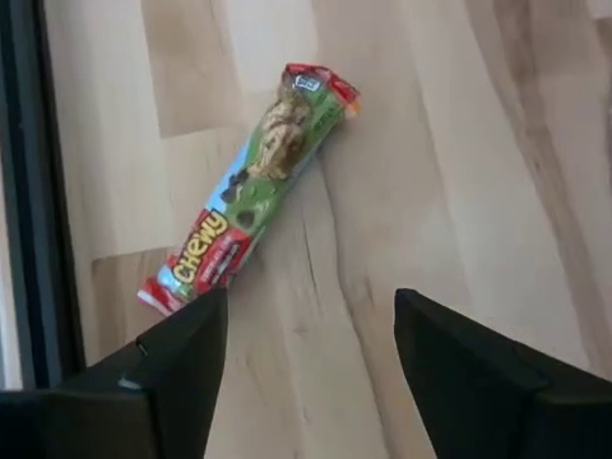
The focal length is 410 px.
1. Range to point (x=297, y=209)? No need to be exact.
20 cm from the camera.
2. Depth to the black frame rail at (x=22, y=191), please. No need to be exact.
Approximately 19 cm.
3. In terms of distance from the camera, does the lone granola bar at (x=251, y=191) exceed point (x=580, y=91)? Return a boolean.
False
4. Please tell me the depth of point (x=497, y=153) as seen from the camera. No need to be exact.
The depth is 20 cm.
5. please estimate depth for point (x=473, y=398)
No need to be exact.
I'd estimate 7 cm.
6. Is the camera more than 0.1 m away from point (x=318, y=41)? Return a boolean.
True
